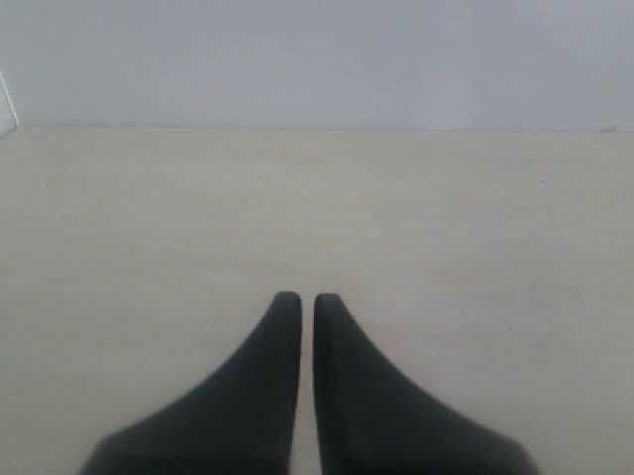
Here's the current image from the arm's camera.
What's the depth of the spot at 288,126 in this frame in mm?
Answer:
651 millimeters
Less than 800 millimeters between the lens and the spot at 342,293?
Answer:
Yes
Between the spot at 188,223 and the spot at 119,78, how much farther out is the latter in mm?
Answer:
138 millimeters
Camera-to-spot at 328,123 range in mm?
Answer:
647 millimeters
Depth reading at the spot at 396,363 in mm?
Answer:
334 millimeters
